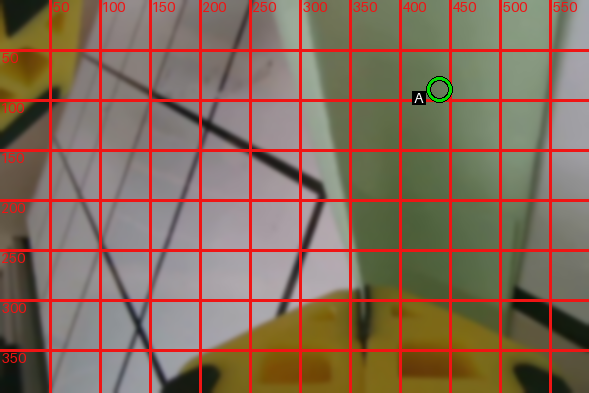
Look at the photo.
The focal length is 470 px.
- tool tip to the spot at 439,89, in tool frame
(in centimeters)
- 1.7 cm right, 3.6 cm up and 3.1 cm forward to get there.
